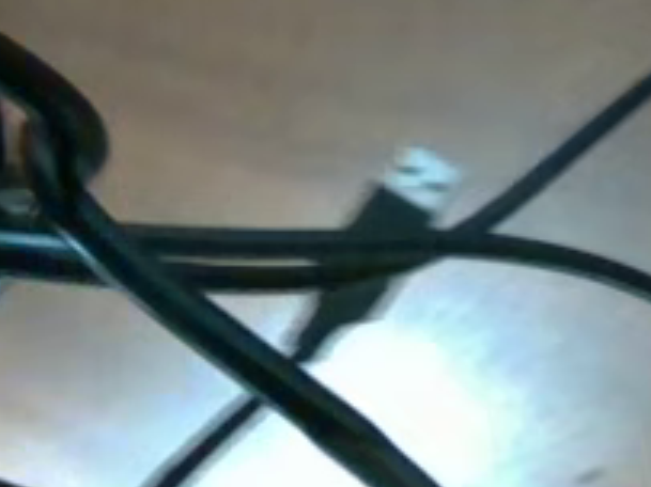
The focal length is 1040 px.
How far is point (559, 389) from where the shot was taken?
0.359 m

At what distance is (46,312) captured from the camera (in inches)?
23.44

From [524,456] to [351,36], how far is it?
16.8cm

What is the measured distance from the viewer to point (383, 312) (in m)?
0.414

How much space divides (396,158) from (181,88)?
0.406ft

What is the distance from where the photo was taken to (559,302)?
0.351m

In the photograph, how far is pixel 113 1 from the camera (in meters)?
0.490

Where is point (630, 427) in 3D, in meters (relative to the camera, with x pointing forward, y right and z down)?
(0.342, 0.103, 0.063)

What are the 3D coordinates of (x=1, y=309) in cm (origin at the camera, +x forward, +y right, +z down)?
(62.8, -17.6, 3.7)

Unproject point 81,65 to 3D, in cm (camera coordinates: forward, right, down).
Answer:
(51.8, -11.0, -8.3)

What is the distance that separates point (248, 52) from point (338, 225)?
0.080 metres

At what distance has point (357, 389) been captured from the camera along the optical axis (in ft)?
1.424

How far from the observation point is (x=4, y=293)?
62.1 cm

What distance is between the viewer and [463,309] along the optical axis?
0.383 metres

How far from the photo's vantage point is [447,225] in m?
0.378
